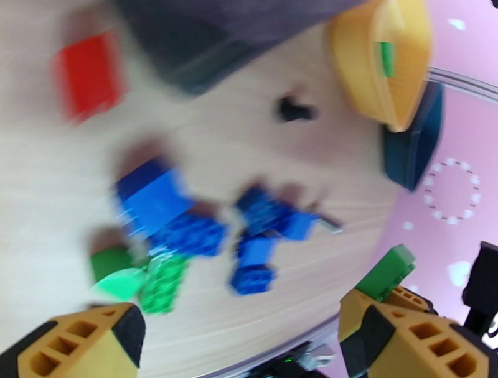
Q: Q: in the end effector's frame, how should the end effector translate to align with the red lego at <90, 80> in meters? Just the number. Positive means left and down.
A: [0.083, -0.088]
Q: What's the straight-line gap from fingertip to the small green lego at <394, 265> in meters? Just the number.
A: 0.121
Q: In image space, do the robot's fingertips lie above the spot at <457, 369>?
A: yes
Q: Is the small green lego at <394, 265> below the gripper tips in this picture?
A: no
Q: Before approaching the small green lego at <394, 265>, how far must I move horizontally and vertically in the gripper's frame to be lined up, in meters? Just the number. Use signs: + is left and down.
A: [-0.100, 0.033]
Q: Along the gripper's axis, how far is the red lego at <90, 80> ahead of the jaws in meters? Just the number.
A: 0.060
